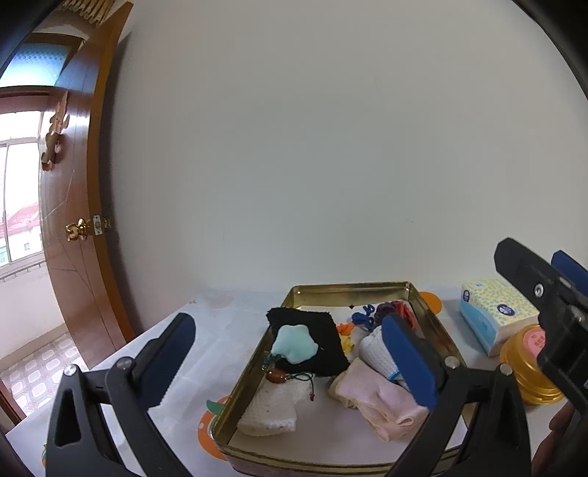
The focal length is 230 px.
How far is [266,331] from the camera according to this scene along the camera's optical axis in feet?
0.75

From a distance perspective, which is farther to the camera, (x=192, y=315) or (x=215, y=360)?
(x=192, y=315)

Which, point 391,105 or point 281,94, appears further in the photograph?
point 281,94

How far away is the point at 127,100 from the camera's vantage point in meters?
0.44

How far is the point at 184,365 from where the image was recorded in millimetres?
235

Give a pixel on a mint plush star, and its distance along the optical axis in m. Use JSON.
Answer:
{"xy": [296, 345], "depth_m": 0.179}

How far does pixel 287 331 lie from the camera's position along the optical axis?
19.3 centimetres

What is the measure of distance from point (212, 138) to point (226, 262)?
269 mm

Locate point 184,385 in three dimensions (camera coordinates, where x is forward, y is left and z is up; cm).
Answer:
(20.1, 11.7, -15.0)

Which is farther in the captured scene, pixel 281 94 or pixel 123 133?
pixel 123 133

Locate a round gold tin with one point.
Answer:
[529, 367]

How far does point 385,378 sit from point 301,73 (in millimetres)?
484

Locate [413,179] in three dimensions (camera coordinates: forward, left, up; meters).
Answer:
(0.328, -0.214, 0.125)

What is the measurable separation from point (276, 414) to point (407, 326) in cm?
11.9

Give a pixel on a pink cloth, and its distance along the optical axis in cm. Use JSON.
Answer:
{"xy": [375, 396], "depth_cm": 14.8}

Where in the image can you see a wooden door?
(74, 228)

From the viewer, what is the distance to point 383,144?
32.7cm

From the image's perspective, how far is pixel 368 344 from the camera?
209 mm

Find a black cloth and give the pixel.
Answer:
(316,338)

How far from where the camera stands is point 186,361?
0.801 ft

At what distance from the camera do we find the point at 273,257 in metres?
0.44

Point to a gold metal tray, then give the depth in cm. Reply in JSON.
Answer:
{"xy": [434, 319], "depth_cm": 20.8}

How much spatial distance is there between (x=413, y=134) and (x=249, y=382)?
0.42 metres
